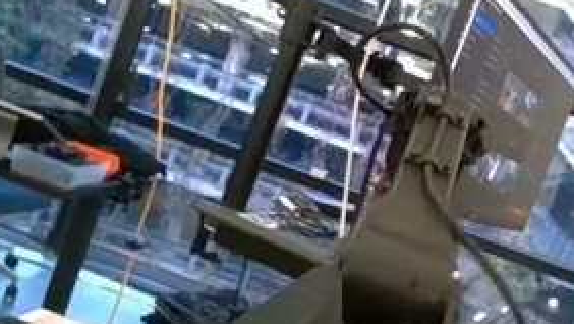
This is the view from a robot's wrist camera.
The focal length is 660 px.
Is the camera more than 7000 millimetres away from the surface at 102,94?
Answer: no
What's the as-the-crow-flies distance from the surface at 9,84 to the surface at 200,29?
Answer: That's roughly 106.2 centimetres.
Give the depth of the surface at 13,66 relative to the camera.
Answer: 380.4 centimetres or so.
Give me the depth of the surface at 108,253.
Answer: 365.7 centimetres or so.
